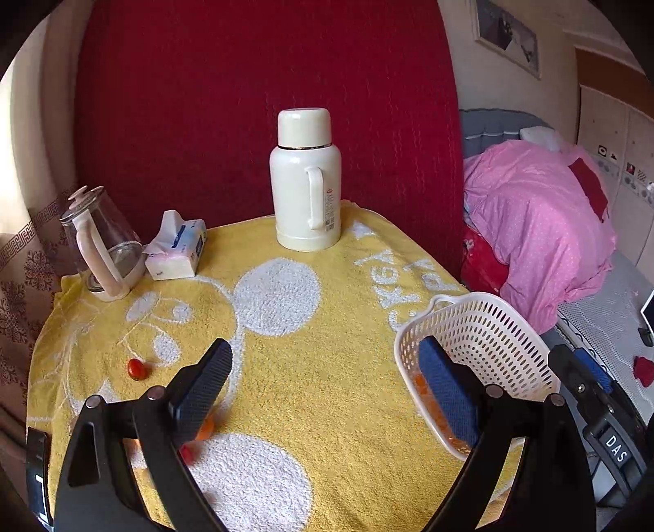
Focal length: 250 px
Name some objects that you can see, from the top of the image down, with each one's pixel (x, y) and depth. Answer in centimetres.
- white thermos bottle: [305, 164], 36.1 cm
- tissue pack: [175, 251], 37.7 cm
- white plastic basket: [481, 331], 27.1 cm
- red cherry tomato: [136, 370], 23.5 cm
- yellow towel: [321, 428], 21.7 cm
- red cherry tomato: [185, 452], 17.4 cm

